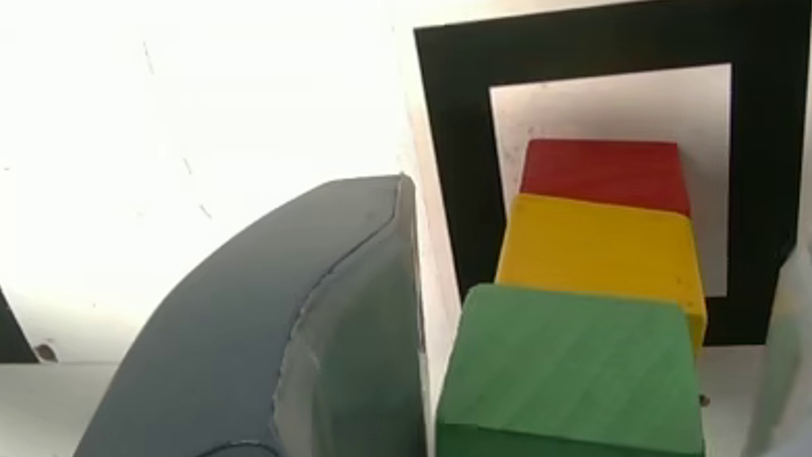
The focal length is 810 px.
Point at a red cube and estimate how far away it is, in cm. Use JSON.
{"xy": [615, 173], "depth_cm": 20.2}
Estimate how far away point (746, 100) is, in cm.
20.6
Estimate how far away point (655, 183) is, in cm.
19.5
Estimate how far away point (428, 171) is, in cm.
23.5
